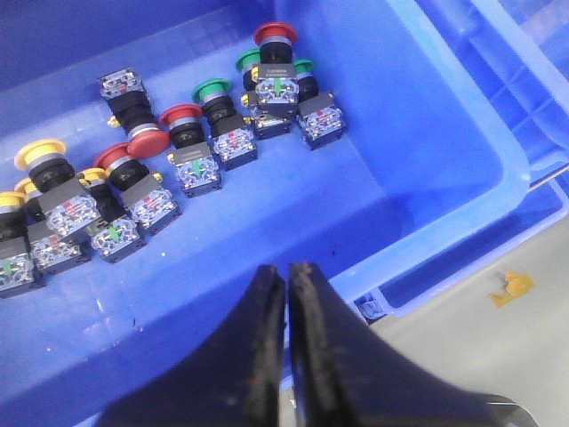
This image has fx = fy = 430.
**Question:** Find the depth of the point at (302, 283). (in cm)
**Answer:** 11.3 centimetres

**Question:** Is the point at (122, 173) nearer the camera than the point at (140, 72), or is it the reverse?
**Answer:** the point at (122, 173)

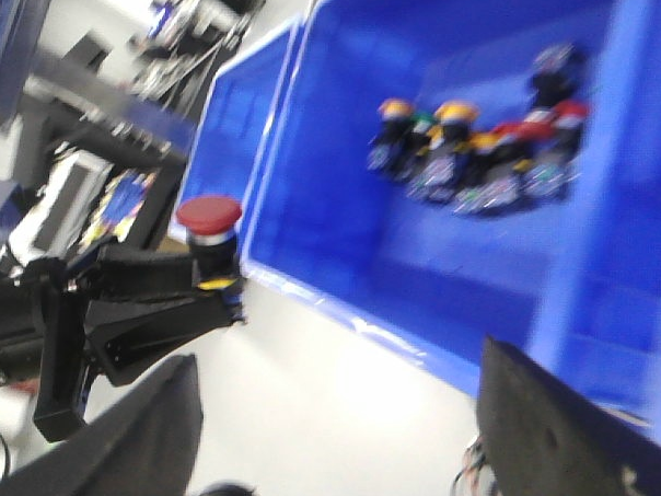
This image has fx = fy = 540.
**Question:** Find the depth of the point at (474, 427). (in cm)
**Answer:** 50.2 centimetres

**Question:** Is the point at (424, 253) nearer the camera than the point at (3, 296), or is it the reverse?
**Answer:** the point at (3, 296)

